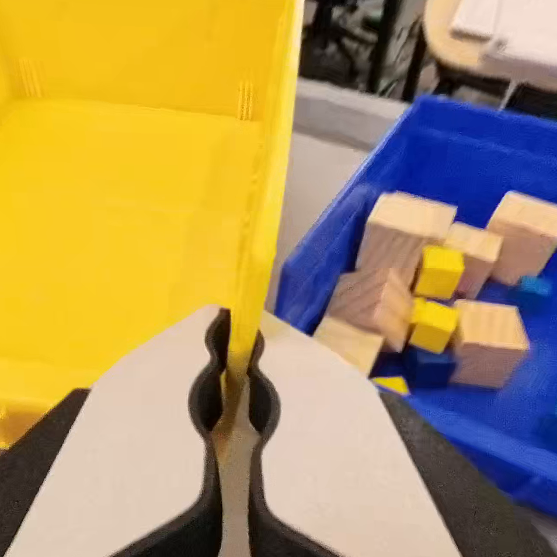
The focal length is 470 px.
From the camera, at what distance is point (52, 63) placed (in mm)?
332

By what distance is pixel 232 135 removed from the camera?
33.5 cm

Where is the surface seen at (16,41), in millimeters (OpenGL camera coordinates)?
(-175, 152, -324)

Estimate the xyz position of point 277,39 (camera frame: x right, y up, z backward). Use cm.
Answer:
(-0.4, 14.6, -32.6)

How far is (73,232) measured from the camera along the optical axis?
25.4cm

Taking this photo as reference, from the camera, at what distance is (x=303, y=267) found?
0.829 ft

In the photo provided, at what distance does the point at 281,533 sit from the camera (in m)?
0.064

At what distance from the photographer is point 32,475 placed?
0.225ft

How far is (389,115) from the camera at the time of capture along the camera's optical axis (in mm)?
687

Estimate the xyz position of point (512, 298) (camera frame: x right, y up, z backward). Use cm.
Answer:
(18.4, -2.1, -39.5)

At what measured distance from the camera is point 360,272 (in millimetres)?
317

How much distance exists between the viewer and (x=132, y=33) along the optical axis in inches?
12.65
